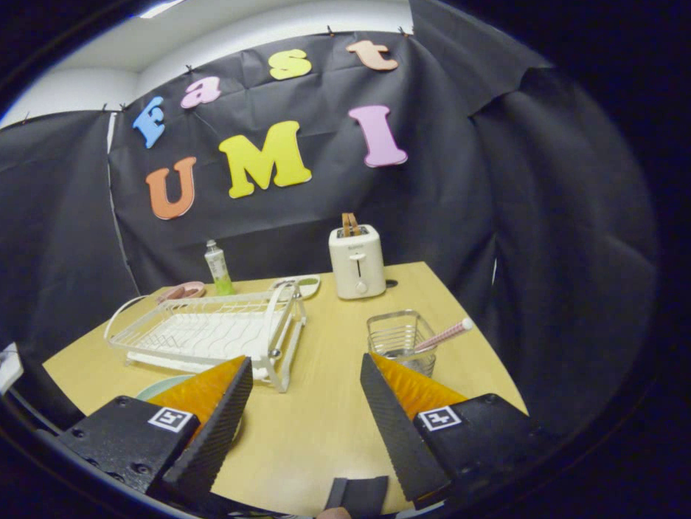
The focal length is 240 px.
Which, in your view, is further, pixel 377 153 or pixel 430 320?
pixel 377 153

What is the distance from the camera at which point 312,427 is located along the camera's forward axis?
8.14 inches

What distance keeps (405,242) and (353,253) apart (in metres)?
0.412

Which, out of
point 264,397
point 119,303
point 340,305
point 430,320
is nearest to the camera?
point 264,397

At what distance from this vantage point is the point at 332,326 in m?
0.458

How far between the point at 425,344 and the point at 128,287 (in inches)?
53.17

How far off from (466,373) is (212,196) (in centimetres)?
102.7

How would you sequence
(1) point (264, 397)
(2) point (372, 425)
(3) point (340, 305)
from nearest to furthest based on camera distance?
(2) point (372, 425) → (1) point (264, 397) → (3) point (340, 305)

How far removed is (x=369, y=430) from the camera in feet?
0.652

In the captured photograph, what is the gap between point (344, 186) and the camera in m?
0.835

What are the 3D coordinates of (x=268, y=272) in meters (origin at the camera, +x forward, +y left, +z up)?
(0.913, 0.308, -0.060)

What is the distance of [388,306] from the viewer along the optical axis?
1.691 ft

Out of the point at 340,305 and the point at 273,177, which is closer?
the point at 340,305

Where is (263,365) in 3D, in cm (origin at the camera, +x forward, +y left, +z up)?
(27.1, 10.4, -16.1)

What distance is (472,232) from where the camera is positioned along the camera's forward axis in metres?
0.844

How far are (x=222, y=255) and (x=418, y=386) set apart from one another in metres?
0.707

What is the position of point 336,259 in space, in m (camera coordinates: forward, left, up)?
(0.553, 0.020, 0.000)

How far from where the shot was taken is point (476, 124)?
2.223 ft

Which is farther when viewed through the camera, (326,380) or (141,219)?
(141,219)

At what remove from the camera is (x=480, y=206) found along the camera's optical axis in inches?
31.86

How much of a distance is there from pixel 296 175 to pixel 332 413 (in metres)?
0.842

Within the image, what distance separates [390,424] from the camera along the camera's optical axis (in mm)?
80

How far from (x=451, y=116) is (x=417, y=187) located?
0.414 metres
